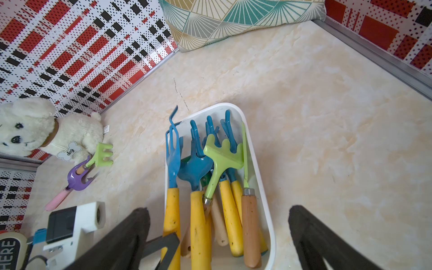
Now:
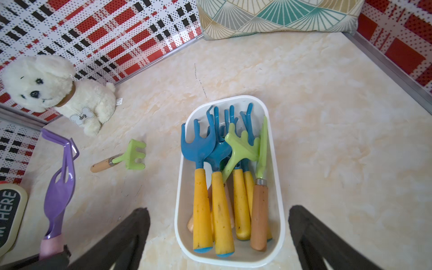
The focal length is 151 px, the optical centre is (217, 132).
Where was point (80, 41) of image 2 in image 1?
[59, 77]
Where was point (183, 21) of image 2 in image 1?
[158, 38]
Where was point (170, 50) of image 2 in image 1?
[150, 69]
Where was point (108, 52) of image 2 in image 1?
[89, 83]
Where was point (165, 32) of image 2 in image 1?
[142, 52]
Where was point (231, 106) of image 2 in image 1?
[208, 117]
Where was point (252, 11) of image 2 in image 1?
[218, 17]
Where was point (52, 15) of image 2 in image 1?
[26, 58]
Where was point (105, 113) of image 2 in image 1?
[93, 144]
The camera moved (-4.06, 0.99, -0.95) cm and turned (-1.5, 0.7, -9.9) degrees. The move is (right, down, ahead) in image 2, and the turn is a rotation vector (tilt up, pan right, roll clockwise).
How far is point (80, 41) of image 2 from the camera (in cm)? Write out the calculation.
Match in image 1: (59, 77)
Lens distortion: small, but non-square pixels can throw off triangulation
Depth by eye ≈ 51.5 cm
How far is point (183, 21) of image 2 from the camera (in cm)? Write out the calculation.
Match in image 1: (158, 38)
Lens distortion: small, but non-square pixels can throw off triangulation
Depth by eye ≈ 54.4 cm
